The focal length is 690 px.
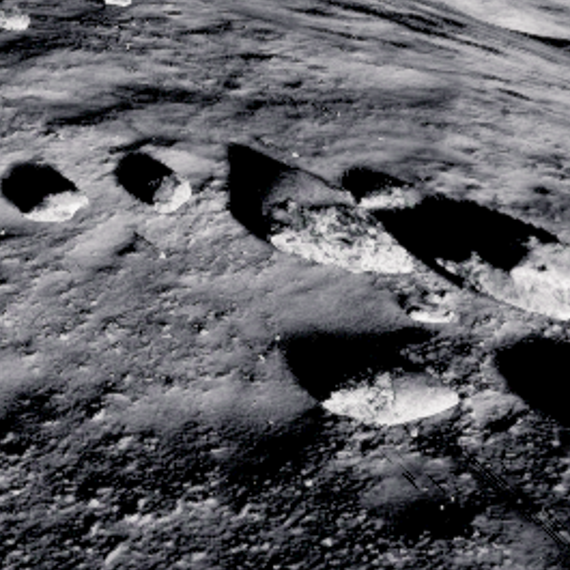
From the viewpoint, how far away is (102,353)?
6.06 m

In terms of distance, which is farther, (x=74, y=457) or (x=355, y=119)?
(x=355, y=119)

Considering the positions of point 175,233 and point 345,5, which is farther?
point 345,5

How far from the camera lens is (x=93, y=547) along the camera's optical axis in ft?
14.7

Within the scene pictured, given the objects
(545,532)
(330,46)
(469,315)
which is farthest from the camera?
(330,46)

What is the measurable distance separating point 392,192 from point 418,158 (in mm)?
1609

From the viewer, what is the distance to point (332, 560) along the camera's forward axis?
4.73 m

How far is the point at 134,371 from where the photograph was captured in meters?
5.94

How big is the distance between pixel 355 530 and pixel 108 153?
5.61m

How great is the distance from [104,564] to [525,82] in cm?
1496

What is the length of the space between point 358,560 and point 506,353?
2.91 metres

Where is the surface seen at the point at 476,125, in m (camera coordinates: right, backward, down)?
(2.88, -11.85, -2.48)

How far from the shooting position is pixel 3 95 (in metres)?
9.24

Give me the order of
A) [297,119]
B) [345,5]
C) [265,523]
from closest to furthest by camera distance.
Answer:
1. [265,523]
2. [297,119]
3. [345,5]

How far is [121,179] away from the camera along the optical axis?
8191 mm

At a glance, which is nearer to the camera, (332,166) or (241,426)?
(241,426)

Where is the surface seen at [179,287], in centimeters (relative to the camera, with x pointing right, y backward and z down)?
(-110, -695, 3)

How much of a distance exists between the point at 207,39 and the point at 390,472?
30.4 ft

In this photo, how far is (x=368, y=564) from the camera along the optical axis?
4752mm

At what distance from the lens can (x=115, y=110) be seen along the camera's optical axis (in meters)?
9.55

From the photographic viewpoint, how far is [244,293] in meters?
6.98

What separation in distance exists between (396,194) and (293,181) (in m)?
1.28

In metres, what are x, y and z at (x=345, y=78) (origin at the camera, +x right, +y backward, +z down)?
(0.92, -12.51, -3.53)
